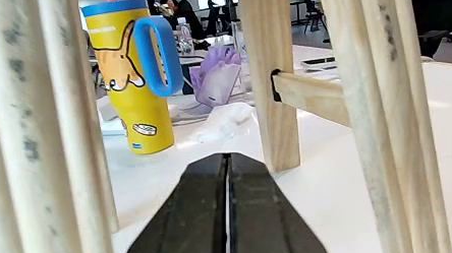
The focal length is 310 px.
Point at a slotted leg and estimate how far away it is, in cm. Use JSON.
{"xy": [407, 241], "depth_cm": 17.3}
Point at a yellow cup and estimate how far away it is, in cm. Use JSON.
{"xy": [120, 24], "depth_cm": 38.8}
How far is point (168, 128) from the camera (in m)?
0.470
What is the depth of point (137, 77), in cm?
41.5
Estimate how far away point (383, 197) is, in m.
0.167
